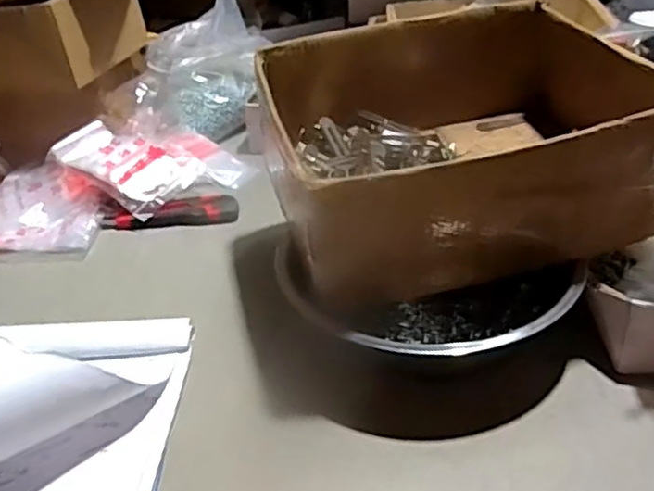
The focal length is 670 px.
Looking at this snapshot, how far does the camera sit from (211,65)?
36.08 inches

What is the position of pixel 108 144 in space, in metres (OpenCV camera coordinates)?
(-0.257, -0.119, 0.788)

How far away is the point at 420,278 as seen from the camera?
51.1 cm

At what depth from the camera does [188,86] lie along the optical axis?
2.945 feet

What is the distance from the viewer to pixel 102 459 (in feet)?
1.569

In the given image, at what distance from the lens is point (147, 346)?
568 millimetres

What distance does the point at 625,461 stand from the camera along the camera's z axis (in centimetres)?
45.2

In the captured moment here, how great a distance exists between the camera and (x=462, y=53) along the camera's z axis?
0.677 meters

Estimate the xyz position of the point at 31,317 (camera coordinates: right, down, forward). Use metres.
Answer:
(-0.273, 0.066, 0.621)

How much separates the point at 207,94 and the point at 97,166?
0.663ft

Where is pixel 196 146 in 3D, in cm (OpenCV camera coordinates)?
(-16.5, -12.5, 84.6)

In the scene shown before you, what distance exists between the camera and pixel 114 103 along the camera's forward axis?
0.864m

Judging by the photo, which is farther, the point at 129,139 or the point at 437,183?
the point at 129,139

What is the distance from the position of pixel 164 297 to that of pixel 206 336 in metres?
0.076

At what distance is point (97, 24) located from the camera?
78.4 centimetres

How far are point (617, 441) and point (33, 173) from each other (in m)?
0.677

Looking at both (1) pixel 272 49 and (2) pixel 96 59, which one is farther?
(2) pixel 96 59

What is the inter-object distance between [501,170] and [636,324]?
158mm

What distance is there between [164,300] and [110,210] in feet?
0.604

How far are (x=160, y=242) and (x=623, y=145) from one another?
45.9 cm

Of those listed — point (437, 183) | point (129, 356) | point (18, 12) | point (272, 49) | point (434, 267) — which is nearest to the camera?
point (437, 183)

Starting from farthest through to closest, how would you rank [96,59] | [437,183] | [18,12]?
1. [96,59]
2. [18,12]
3. [437,183]

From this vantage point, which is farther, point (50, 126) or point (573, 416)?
point (50, 126)
